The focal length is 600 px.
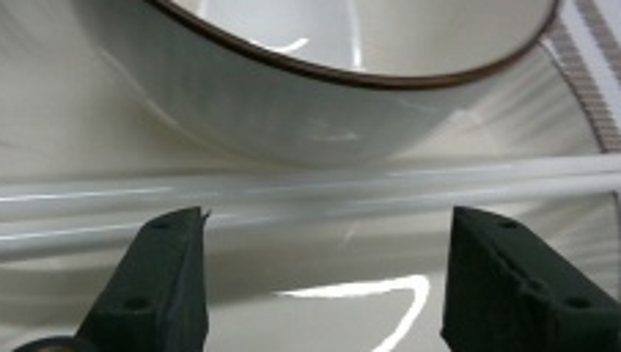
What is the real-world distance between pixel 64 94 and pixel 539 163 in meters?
0.126

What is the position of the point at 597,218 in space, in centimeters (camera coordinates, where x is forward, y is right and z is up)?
(16.2, 7.6, -1.2)

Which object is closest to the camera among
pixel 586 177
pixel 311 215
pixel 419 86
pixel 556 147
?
pixel 419 86

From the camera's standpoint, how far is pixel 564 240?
0.164m

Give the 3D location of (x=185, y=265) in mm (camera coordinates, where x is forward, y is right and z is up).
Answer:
(82, -18, -13)

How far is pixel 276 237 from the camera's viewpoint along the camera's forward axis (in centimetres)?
15.8

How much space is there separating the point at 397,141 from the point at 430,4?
0.192 feet

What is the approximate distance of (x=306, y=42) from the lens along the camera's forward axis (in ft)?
0.517

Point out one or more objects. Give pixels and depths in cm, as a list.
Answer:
- white chopsticks [111, 204]: 10.9 cm
- bowl [463, 9]: 15.7 cm

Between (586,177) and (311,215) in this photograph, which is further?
(586,177)

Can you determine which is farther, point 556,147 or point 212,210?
point 556,147

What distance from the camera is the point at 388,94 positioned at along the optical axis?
105 mm

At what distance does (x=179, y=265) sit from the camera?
0.080 meters

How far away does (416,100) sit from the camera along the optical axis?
109 millimetres

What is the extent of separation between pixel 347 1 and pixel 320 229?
0.062m

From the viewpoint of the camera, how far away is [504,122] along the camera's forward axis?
0.618 ft

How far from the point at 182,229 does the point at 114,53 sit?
44mm

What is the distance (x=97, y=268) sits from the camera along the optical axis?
138 millimetres
